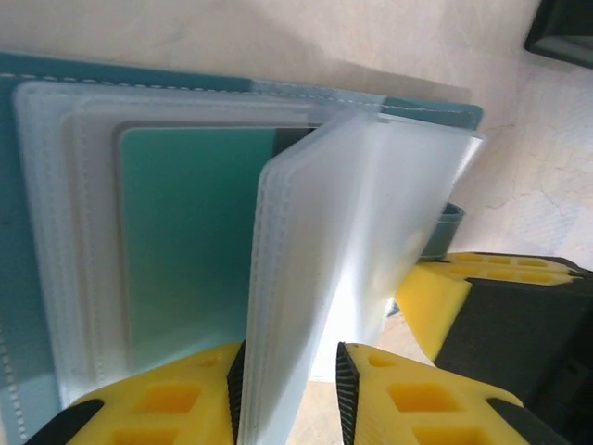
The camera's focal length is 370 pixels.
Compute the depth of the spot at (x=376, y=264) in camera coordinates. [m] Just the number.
0.134
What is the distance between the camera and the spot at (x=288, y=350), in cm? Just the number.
9.0
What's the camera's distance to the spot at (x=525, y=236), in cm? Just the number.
26.4
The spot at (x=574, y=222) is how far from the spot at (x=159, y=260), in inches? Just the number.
14.8
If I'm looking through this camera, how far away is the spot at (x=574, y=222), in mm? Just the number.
326
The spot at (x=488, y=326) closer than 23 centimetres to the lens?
Yes
